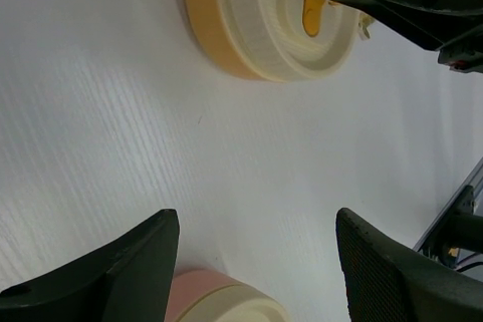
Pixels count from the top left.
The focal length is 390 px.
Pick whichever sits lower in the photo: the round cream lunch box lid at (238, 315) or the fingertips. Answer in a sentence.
In the photo, the round cream lunch box lid at (238, 315) appears lower than the fingertips.

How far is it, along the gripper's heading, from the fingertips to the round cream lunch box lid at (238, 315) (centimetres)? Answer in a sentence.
The approach depth from the fingertips to the round cream lunch box lid at (238, 315) is about 0.9 cm.

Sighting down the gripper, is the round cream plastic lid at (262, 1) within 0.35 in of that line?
nope

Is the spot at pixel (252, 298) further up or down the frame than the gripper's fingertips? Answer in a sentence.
In the frame, the spot at pixel (252, 298) appears further down.

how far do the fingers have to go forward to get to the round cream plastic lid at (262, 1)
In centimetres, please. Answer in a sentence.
Counting only the direction the gripper points, the round cream plastic lid at (262, 1) is ahead of the jaw tips by 13.1 cm.

